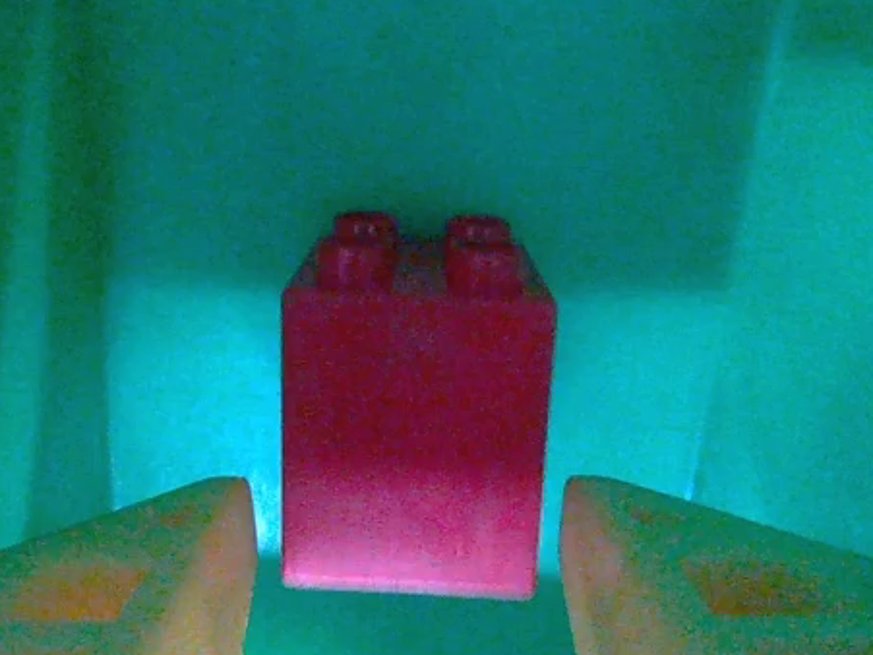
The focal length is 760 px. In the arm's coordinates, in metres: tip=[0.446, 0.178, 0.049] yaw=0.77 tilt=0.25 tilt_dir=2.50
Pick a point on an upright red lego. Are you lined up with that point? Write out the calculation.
Upright red lego: at (421, 411)
Going straight down, the gripper lands at: (407, 516)
Offset right in the picture ~ 0.003 m
Offset up in the picture ~ 0.016 m
Picture right, in the arm's axes = (cos(yaw), sin(yaw)) = (cos(0.77), sin(0.77)) = (0.718, 0.696)
Picture up, in the arm's axes = (-sin(yaw), cos(yaw)) = (-0.696, 0.718)
Move = offset right * picture right + offset up * picture up = 0.003 * (0.718, 0.696) + 0.016 * (-0.696, 0.718) = (-0.009, 0.014) m
Goal = tip + move = (0.446, 0.178) + (-0.009, 0.014) = (0.437, 0.192) m
Length of the move = sqrt((-0.009)**2 + 0.014**2) = 0.017 m
Lined up (within 0.02 m)? 0.017 < 0.02, so yes
